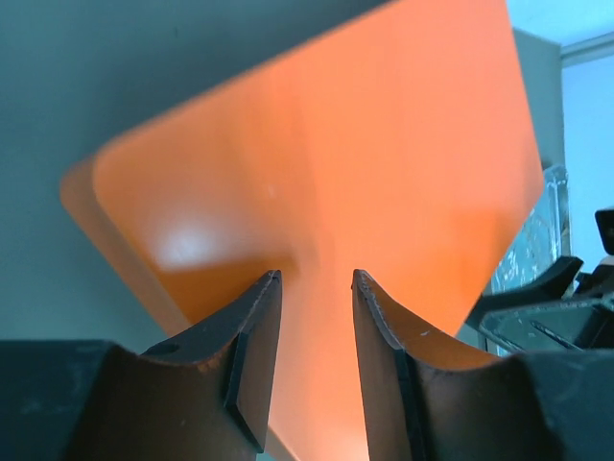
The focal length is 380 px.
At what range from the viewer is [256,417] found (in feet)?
0.307

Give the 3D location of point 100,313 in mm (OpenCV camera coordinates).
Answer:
(-96, 37, 169)

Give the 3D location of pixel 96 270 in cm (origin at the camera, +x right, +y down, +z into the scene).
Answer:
(-9.7, 1.8, 16.7)

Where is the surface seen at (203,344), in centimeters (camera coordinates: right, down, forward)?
(-2.2, 2.3, 7.6)

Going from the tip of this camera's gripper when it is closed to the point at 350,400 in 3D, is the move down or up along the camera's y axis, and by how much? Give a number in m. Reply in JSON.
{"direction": "down", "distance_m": 0.065}

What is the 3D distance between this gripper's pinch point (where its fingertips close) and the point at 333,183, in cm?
5.0

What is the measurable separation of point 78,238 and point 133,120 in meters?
0.060

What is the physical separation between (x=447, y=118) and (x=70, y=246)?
0.724ft

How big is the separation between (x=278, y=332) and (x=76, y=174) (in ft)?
0.346

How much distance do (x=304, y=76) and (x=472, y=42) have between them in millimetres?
166

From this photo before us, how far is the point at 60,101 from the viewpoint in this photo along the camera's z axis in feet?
0.514

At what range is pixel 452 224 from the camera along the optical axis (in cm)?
24.6

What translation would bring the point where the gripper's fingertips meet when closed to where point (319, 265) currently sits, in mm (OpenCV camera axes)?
(3, -3, 22)

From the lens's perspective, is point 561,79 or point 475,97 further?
point 561,79

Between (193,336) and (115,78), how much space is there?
14.3 centimetres

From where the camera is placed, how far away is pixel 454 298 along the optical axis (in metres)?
0.248

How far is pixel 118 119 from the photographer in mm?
172

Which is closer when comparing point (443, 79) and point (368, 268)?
point (368, 268)

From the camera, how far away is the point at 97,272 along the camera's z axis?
0.167 metres

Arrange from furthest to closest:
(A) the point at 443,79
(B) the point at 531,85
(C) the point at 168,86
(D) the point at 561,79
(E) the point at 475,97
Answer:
1. (D) the point at 561,79
2. (B) the point at 531,85
3. (E) the point at 475,97
4. (A) the point at 443,79
5. (C) the point at 168,86

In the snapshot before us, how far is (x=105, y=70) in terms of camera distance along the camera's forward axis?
0.549 ft

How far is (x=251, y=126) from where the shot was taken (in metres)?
0.147

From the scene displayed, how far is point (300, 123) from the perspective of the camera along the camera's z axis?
163 millimetres

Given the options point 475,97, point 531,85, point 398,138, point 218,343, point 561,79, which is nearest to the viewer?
point 218,343

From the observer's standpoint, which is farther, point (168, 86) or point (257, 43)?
point (257, 43)

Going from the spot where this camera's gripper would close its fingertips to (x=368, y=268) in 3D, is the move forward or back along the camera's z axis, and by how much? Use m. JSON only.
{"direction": "forward", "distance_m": 0.045}

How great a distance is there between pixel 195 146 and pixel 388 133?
0.359 feet
